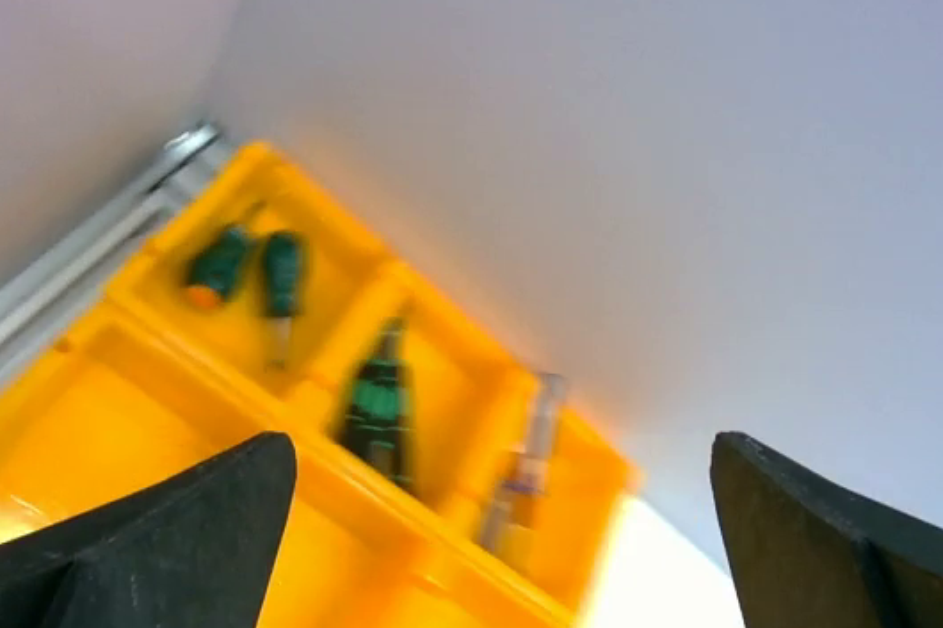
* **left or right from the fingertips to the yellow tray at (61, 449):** left
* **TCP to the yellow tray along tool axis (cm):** 12
